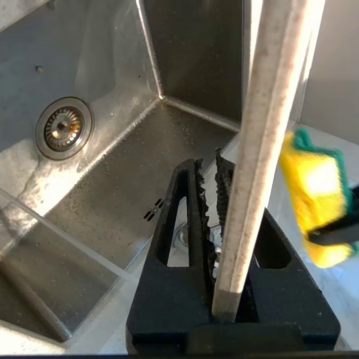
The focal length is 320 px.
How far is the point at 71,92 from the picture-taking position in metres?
0.535

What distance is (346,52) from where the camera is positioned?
614 mm

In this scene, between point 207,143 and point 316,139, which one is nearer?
point 207,143

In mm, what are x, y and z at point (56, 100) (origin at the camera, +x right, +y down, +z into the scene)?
(-200, -127, 520)

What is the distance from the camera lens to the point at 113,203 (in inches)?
23.50

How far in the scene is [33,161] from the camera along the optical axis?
0.533 m

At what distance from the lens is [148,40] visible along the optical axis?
61.8 cm

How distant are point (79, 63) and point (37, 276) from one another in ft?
1.180

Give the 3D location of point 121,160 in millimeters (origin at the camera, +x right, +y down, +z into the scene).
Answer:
(-117, -39, 649)

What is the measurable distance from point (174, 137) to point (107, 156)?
142mm

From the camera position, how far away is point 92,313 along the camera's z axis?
1.628 feet

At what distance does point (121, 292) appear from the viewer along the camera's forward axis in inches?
20.37

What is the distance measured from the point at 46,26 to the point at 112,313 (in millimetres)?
446

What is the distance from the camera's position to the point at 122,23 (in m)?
0.556

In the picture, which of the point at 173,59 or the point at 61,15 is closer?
the point at 61,15

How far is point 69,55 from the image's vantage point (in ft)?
1.646

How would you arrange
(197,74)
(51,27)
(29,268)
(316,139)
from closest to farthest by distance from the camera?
(51,27)
(29,268)
(197,74)
(316,139)

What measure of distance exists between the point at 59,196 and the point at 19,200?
3.11 inches

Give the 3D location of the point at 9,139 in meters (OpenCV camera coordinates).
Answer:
(-0.257, -0.060, 0.481)

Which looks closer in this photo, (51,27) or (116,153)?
(51,27)

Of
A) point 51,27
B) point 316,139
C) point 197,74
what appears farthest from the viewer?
point 316,139

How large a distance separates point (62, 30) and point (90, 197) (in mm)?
289

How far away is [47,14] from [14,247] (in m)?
0.386
